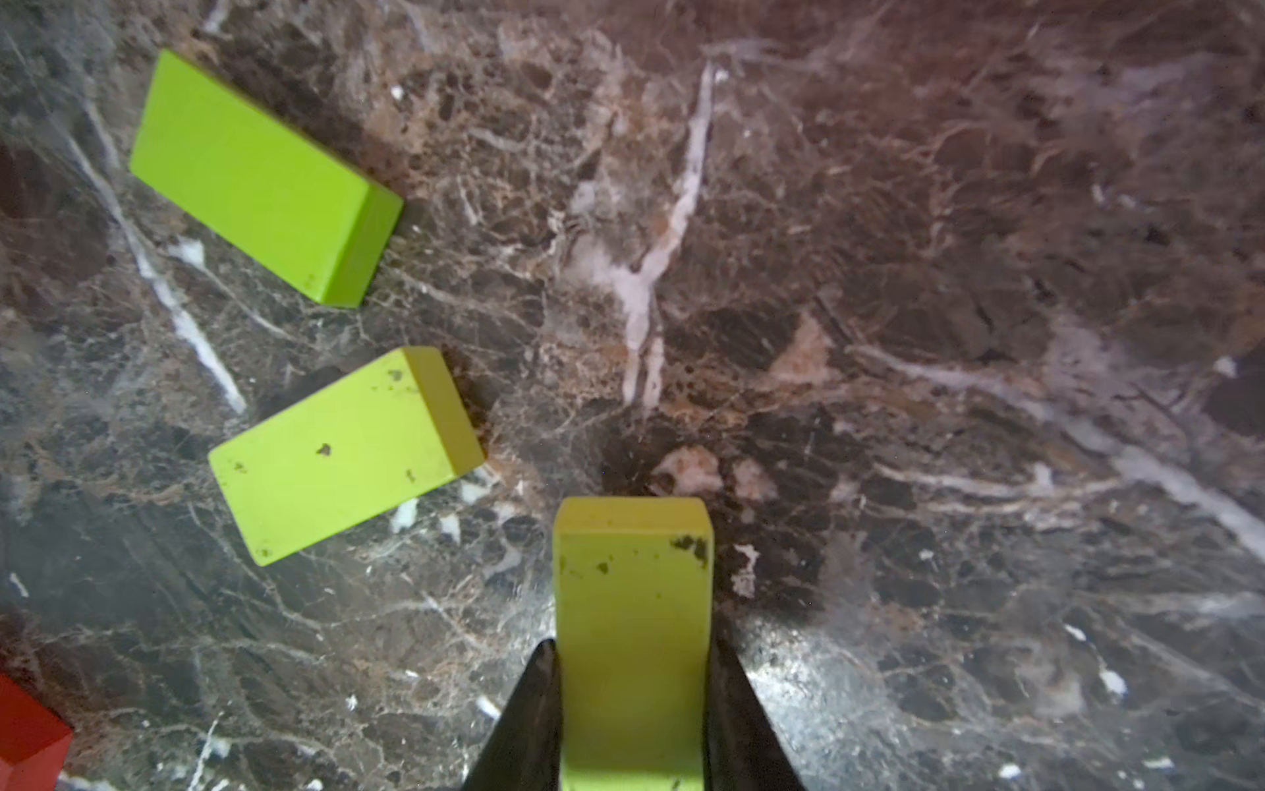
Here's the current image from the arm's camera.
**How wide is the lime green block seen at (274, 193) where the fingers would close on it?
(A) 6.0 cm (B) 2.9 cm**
B

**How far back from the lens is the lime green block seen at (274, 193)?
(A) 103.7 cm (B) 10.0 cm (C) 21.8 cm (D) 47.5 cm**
B

